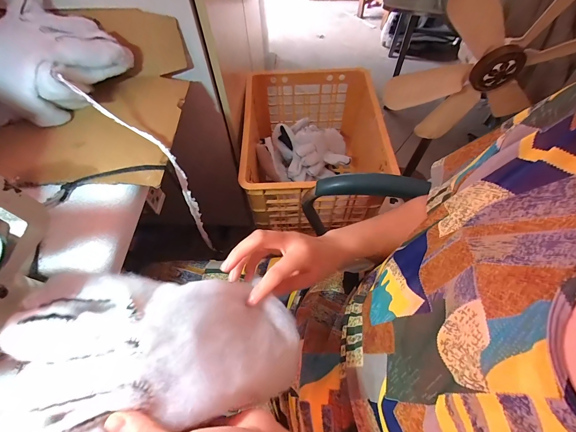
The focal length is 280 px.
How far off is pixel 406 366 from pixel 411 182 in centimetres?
28.5

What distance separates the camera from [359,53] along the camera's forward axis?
6.176 feet

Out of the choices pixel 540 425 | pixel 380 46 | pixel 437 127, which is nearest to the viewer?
pixel 540 425

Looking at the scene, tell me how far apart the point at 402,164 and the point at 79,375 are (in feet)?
4.224

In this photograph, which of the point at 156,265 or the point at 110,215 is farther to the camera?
the point at 156,265

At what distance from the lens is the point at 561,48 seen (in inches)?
23.45

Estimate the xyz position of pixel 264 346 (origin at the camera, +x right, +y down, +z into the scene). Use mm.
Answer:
(-22, 123, 262)

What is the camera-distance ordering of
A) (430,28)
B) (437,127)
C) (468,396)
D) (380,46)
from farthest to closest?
1. (380,46)
2. (430,28)
3. (437,127)
4. (468,396)

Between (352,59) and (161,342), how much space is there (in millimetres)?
2179

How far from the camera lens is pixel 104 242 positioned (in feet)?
1.168

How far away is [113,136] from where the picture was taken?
430 mm

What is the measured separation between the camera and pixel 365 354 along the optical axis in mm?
325

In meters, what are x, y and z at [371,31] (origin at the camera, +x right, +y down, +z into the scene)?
(0.586, -1.299, 1.958)

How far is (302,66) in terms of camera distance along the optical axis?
6.777ft

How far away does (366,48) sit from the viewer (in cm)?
185.3

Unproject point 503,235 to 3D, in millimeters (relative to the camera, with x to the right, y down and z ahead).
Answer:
(169, 15, 218)

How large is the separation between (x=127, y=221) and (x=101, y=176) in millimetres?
74

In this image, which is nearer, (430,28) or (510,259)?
(510,259)

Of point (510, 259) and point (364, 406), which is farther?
point (364, 406)

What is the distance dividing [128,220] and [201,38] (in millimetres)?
352

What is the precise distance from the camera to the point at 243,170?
677mm

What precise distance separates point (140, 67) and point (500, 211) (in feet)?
1.923

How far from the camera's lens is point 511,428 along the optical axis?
0.580 ft
